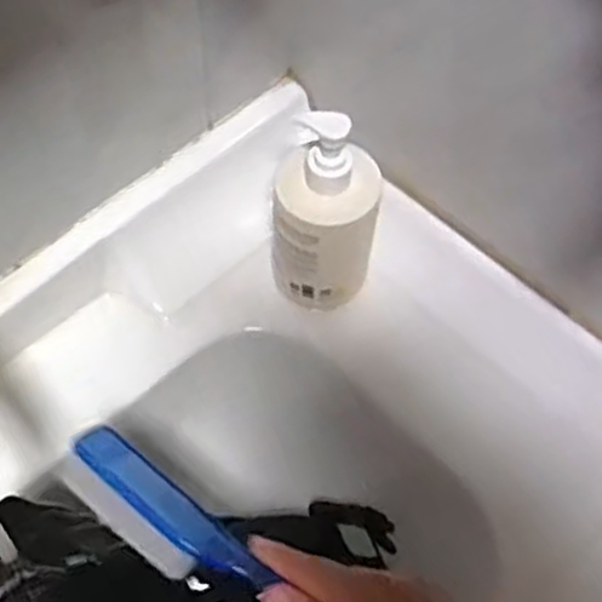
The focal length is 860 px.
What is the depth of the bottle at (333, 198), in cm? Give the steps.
Endpoints: (342, 112), (306, 308)
Real size: about 14.6 cm
Size in the image = sqrt((342 - 306)^2 + (308 - 112)^2) = 199 px
Depth = focal length * real size / size in the image = 860 * 14.6 / 199 = 63.1 cm
